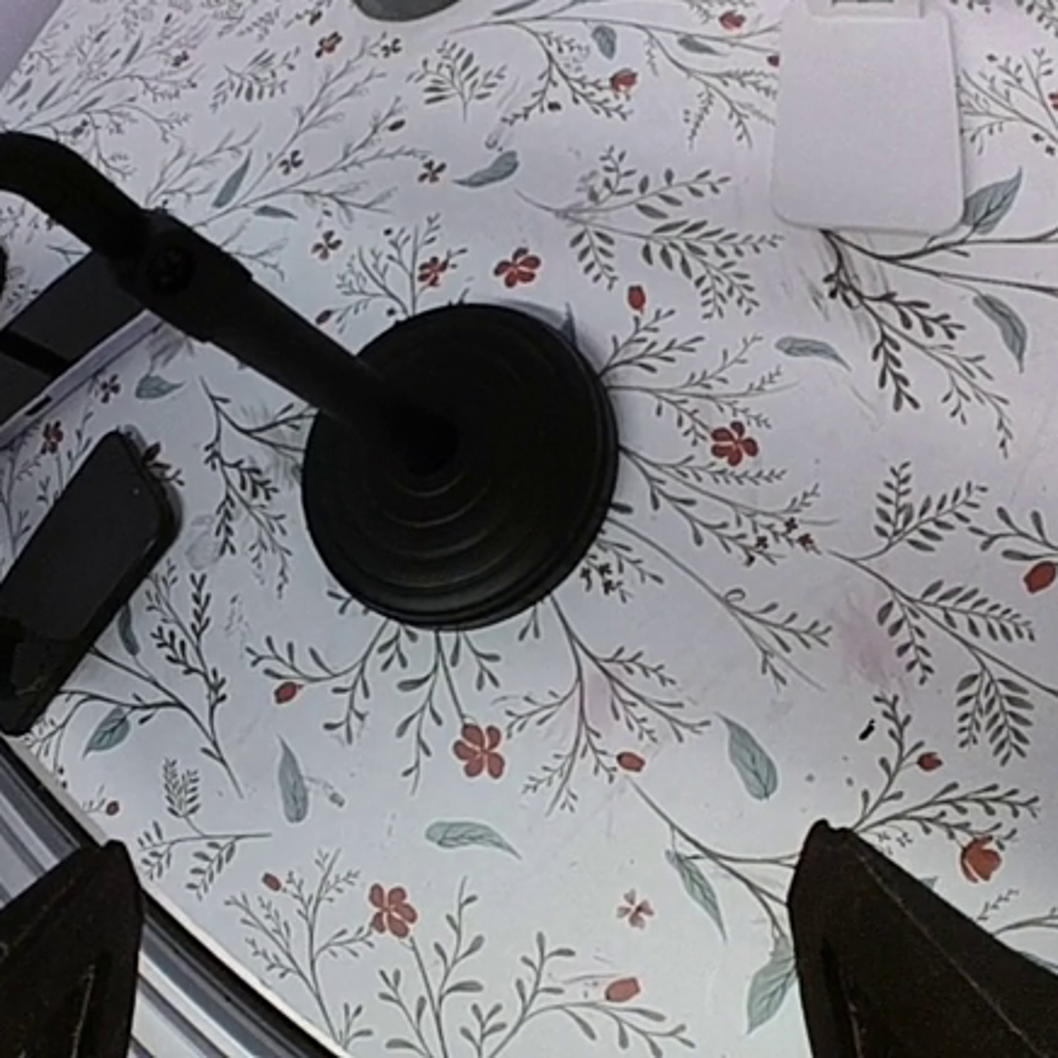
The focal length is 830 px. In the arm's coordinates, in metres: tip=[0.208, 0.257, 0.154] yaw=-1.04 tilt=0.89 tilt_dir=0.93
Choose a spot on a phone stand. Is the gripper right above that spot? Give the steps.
Phone stand: at (867, 154)
Going straight down, the gripper lands at: (684, 810)
Error right in the image ≈ 0.090 m
Error up in the image ≈ 0.197 m
Image right, in the arm's axes = (cos(yaw), sin(yaw)) = (cos(-1.04), sin(-1.04)) = (0.506, -0.862)
Image up, in the arm's axes = (-sin(yaw), cos(yaw)) = (0.862, 0.506)
Move = error right * image right + error up * image up = 0.090 * (0.506, -0.862) + 0.197 * (0.862, 0.506) = (0.215, 0.022) m
New position = tip + move = (0.208, 0.257) + (0.215, 0.022) = (0.423, 0.279) m
Distance to move = sqrt(0.215^2 + 0.022^2) = 0.216 m
Lined up (within 0.02 m)? 0.216 >= 0.02, so no
